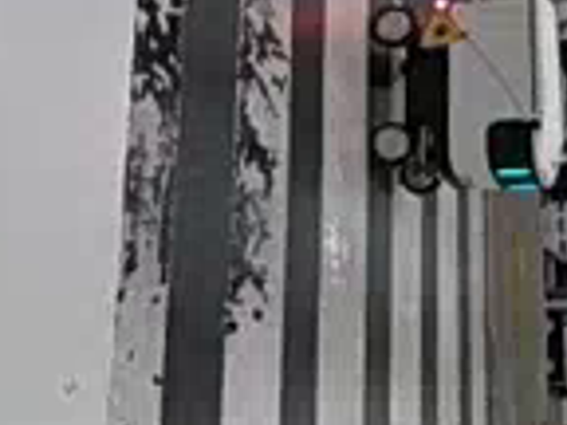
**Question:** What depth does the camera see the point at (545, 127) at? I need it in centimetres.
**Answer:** 347.4cm, roughly.

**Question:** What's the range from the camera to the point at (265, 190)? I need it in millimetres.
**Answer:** About 2579mm from the camera.

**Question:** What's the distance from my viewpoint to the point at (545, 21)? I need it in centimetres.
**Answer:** 349.6cm.

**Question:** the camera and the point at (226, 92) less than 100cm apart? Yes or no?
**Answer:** No

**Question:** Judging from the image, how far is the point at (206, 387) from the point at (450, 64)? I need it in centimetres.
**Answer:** About 185.4cm apart.

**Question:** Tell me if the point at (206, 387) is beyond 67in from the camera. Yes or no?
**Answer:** Yes

